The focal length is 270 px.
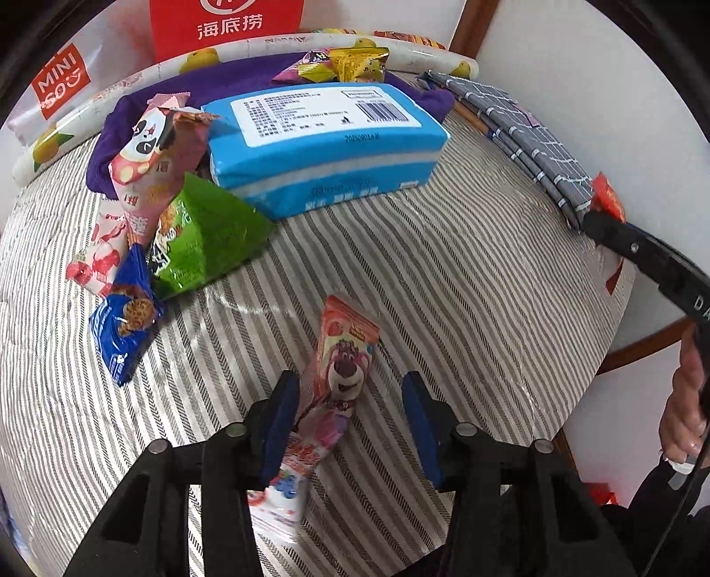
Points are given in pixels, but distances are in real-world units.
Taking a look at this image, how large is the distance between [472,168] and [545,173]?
0.113m

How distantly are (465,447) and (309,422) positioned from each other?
0.244ft

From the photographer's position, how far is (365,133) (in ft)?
0.436

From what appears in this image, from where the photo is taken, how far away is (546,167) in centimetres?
23.1

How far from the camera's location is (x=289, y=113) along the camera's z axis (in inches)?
5.00

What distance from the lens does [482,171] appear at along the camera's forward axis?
24.2cm

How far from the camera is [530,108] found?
410mm

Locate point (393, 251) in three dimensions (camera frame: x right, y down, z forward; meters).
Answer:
(0.028, -0.036, 0.170)

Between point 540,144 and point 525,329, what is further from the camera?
point 540,144

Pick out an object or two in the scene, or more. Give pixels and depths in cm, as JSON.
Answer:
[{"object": "large blue tissue pack", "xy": [324, 142], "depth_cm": 12.6}, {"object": "green packet", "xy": [203, 235], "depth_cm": 10.3}, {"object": "pink bear-print snack packet", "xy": [335, 381], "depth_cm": 12.5}, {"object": "pink panda packet", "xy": [151, 164], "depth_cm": 9.4}, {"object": "blue packet", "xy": [125, 319], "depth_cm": 10.4}]

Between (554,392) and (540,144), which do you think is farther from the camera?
(540,144)

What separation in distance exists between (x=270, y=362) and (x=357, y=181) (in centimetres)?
12.4

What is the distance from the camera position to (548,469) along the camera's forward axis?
0.051m

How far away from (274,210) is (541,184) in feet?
1.047

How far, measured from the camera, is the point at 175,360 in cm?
11.9

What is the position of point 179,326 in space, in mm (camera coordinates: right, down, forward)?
(-92, 10, 127)

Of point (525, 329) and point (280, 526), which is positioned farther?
point (525, 329)

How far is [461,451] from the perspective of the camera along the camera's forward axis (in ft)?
0.223
